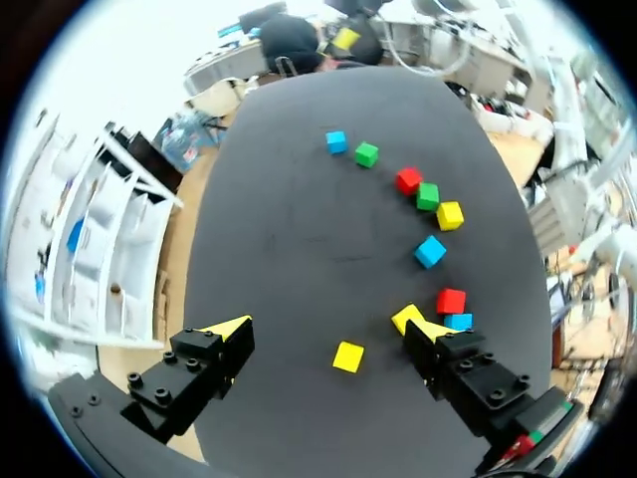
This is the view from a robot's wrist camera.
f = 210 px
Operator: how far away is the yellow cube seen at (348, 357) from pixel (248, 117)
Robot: around 63.5 cm
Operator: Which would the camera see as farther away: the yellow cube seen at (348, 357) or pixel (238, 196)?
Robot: pixel (238, 196)
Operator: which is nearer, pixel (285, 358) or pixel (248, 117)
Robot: pixel (285, 358)
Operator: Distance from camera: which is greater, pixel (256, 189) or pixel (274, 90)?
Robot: pixel (274, 90)
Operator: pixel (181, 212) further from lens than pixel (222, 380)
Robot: yes
